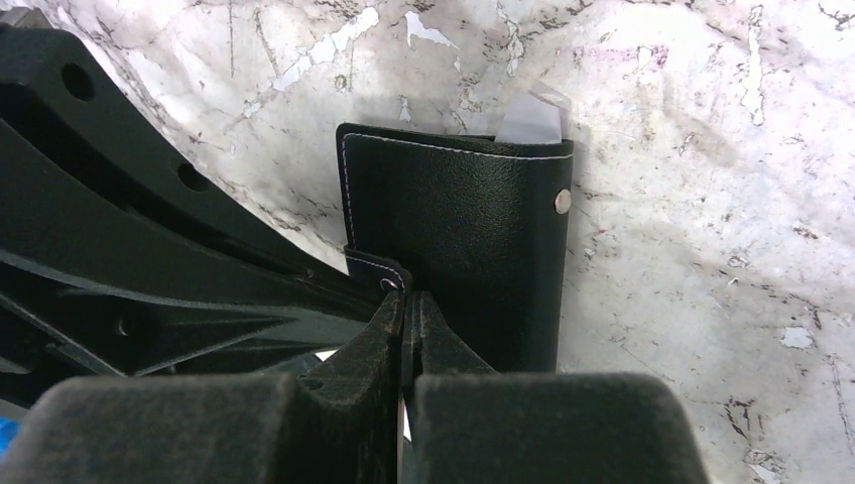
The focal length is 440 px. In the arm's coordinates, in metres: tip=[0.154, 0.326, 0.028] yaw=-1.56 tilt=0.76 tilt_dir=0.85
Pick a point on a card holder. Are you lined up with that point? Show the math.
Card holder: at (454, 242)
Where the gripper would land if lowered straight down: (443, 276)
Error right in the picture ≈ 0.014 m
Error up in the picture ≈ 0.023 m
Picture right, in the arm's axes = (cos(yaw), sin(yaw)) = (cos(-1.56), sin(-1.56)) = (0.011, -1.000)
Picture up, in the arm's axes = (-sin(yaw), cos(yaw)) = (1.000, 0.011)
Move = error right × picture right + error up × picture up = 0.014 × (0.011, -1.000) + 0.023 × (1.000, 0.011) = (0.023, -0.014) m
Goal = tip + move = (0.154, 0.326) + (0.023, -0.014) = (0.177, 0.312) m
Length of the move = √(0.023² + (-0.014)²) = 0.027 m
Lined up (within 0.02 m)? 0.027 ≥ 0.02, so no
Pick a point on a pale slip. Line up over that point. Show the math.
Pale slip: at (528, 116)
Where the gripper would land if lowered straight down: (443, 276)
Error right in the picture ≈ 0.030 m
Error up in the picture ≈ 0.061 m
Picture right, in the arm's axes = (cos(yaw), sin(yaw)) = (cos(-1.56), sin(-1.56)) = (0.011, -1.000)
Picture up, in the arm's axes = (-sin(yaw), cos(yaw)) = (1.000, 0.011)
Move = error right × picture right + error up × picture up = 0.030 × (0.011, -1.000) + 0.061 × (1.000, 0.011) = (0.061, -0.029) m
Goal = tip + move = (0.154, 0.326) + (0.061, -0.029) = (0.215, 0.297) m
Length of the move = √(0.061² + (-0.029)²) = 0.068 m
Already lined up (within 0.02 m)? 0.068 ≥ 0.02, so no
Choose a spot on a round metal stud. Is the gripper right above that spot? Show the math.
Round metal stud: at (562, 201)
Where the gripper would land if lowered straight down: (443, 276)
Error right in the picture ≈ 0.044 m
Error up in the picture ≈ 0.040 m
Picture right, in the arm's axes = (cos(yaw), sin(yaw)) = (cos(-1.56), sin(-1.56)) = (0.011, -1.000)
Picture up, in the arm's axes = (-sin(yaw), cos(yaw)) = (1.000, 0.011)
Move = error right × picture right + error up × picture up = 0.044 × (0.011, -1.000) + 0.040 × (1.000, 0.011) = (0.040, -0.044) m
Goal = tip + move = (0.154, 0.326) + (0.040, -0.044) = (0.194, 0.282) m
Length of the move = √(0.040² + (-0.044)²) = 0.059 m
Lined up (within 0.02 m)? 0.059 ≥ 0.02, so no
